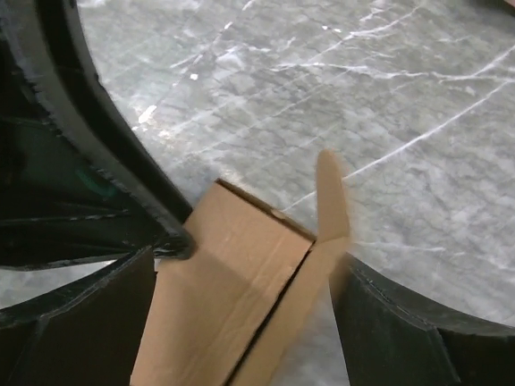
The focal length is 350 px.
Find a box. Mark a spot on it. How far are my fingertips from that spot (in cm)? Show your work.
Where the fingertips would meet: at (239, 256), depth ≈ 14.9 cm
Box: at (231, 307), depth ≈ 16.5 cm
Forward = object depth - fingertip depth = 16.5 - 14.9 = 1.6 cm
Right of the fingertips ≈ -0.5 cm
Down from the fingertips ≈ 2.6 cm
Straight-line distance = √(forward² + right² + down²) = √(1.6² + (-0.5)² + 2.6²) = 3.1 cm
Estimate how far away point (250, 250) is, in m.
0.171
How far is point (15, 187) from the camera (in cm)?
13.1
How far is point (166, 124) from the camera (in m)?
0.295
